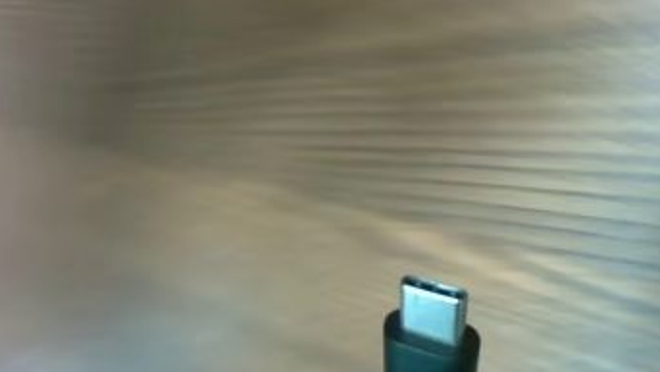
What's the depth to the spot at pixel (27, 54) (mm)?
409 millimetres, roughly.
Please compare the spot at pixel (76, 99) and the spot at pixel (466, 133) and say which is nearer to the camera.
the spot at pixel (466, 133)
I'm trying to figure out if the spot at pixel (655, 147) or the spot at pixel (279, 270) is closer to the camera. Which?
It looks like the spot at pixel (655, 147) is nearer.
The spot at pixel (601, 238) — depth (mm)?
About 202 millimetres.
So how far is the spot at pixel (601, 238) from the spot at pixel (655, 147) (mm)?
Estimated: 35 millimetres.
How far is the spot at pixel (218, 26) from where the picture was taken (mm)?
I'd estimate 305 millimetres.
